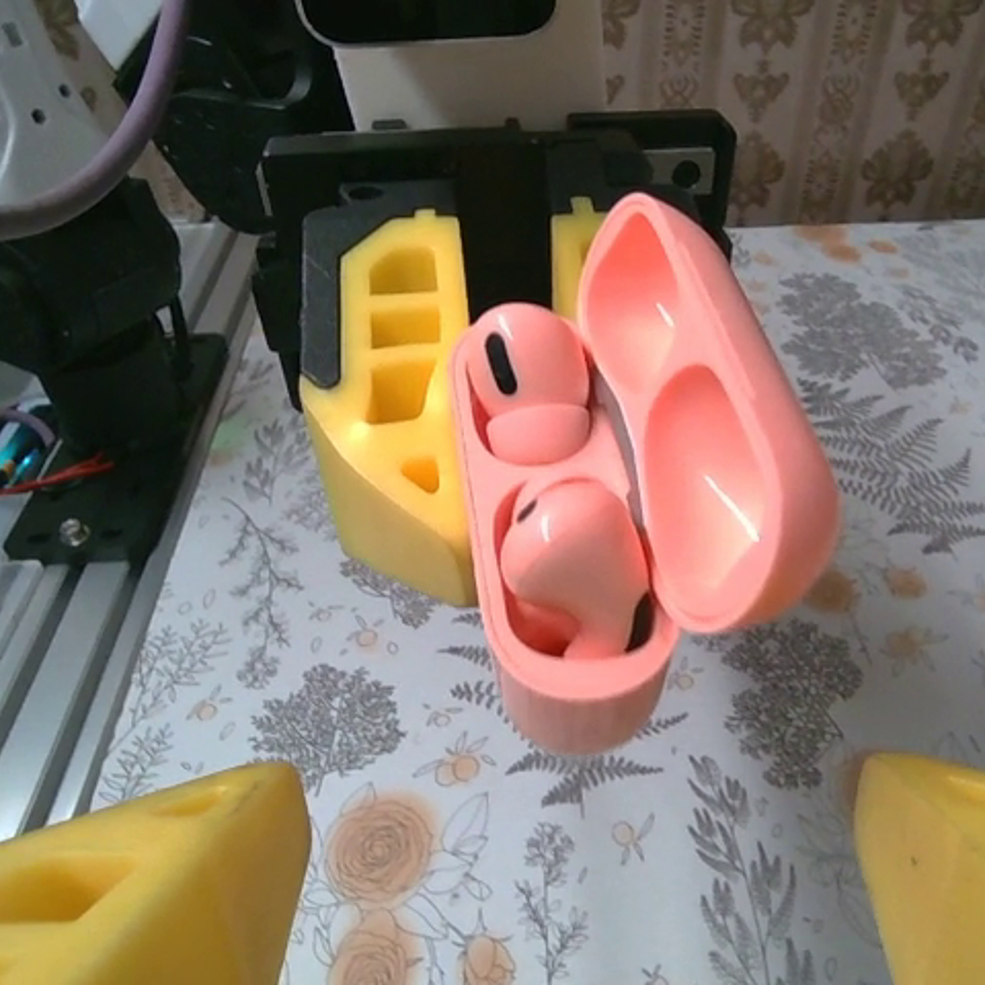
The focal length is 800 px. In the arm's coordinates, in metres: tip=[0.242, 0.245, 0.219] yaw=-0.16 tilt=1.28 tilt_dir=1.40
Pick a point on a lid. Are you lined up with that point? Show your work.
Lid: at (711, 442)
Going straight down, the gripper lands at: (582, 797)
Offset right in the picture ≈ 0.013 m
Offset up in the picture ≈ 0.020 m
Picture right, in the arm's axes = (cos(yaw), sin(yaw)) = (cos(-0.16), sin(-0.16)) = (0.987, -0.159)
Picture up, in the arm's axes = (-sin(yaw), cos(yaw)) = (0.159, 0.987)
Move = offset right × picture right + offset up × picture up = 0.013 × (0.987, -0.159) + 0.020 × (0.159, 0.987) = (0.016, 0.018) m
New position = tip + move = (0.242, 0.245) + (0.016, 0.018) = (0.258, 0.263) m
Distance to move = √(0.016² + 0.018²) = 0.024 m
Lined up (within 0.02 m)? 0.024 ≥ 0.02, so no
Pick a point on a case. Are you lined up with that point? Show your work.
Case: at (571, 676)
Going straight down, the gripper lands at: (582, 797)
Offset right in the picture ≈ -0.002 m
Offset up in the picture ≈ 0.004 m
Picture right, in the arm's axes = (cos(yaw), sin(yaw)) = (cos(-0.16), sin(-0.16)) = (0.987, -0.159)
Picture up, in the arm's axes = (-sin(yaw), cos(yaw)) = (0.159, 0.987)
Move = offset right × picture right + offset up × picture up = -0.002 × (0.987, -0.159) + 0.004 × (0.159, 0.987) = (-0.001, 0.004) m
New position = tip + move = (0.242, 0.245) + (-0.001, 0.004) = (0.241, 0.249) m
Distance to move = √((-0.001)² + 0.004²) = 0.004 m
Lined up (within 0.02 m)? 0.004 < 0.02, so yes
